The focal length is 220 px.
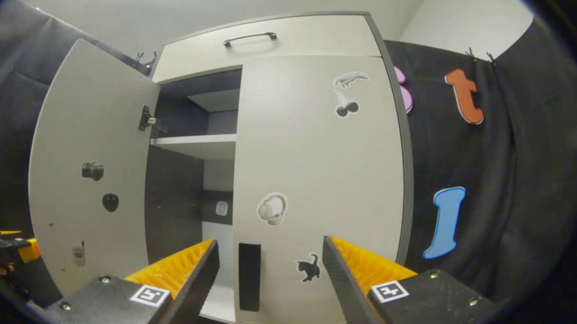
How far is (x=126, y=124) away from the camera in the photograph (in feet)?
0.95

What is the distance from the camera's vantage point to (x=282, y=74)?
32.5cm

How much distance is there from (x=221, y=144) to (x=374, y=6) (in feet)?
5.68

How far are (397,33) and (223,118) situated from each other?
1883mm

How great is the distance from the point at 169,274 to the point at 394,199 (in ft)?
0.95

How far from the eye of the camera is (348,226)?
27.9cm

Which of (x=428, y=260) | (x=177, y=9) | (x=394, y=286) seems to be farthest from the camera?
(x=177, y=9)

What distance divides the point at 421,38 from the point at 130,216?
80.04 inches

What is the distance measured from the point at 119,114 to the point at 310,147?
0.33 meters

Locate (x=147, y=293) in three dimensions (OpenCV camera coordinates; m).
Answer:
(-0.059, 0.067, 0.060)

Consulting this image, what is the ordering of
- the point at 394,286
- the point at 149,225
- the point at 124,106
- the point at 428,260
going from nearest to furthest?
the point at 394,286 → the point at 124,106 → the point at 149,225 → the point at 428,260

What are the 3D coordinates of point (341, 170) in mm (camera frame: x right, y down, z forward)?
(75, 14, 291)

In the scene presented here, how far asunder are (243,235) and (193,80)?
357mm

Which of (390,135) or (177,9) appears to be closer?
(390,135)

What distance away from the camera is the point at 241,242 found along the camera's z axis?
285mm

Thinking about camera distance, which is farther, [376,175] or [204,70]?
[204,70]

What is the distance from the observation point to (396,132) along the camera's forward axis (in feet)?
0.96

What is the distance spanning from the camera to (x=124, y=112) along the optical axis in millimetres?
280

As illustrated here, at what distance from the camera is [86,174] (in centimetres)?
20.6

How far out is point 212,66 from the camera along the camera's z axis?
1.183 ft

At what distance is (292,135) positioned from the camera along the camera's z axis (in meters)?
0.30

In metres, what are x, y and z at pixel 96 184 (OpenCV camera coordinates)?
(-0.292, 0.044, 0.225)

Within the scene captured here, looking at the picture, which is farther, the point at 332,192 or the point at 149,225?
the point at 149,225
